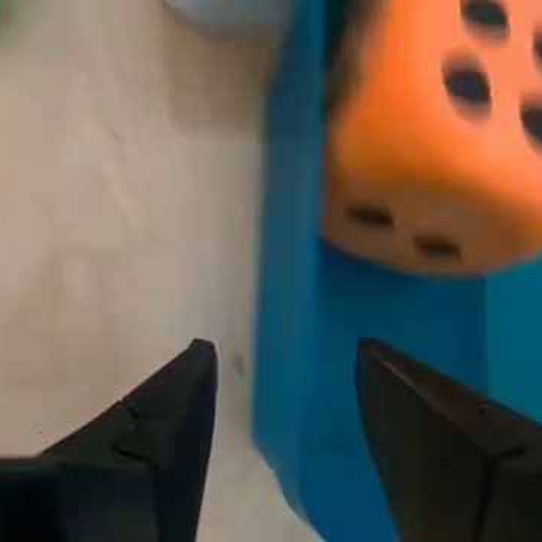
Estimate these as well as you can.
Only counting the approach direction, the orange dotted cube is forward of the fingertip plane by 3.4 cm.
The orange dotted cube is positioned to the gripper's right.
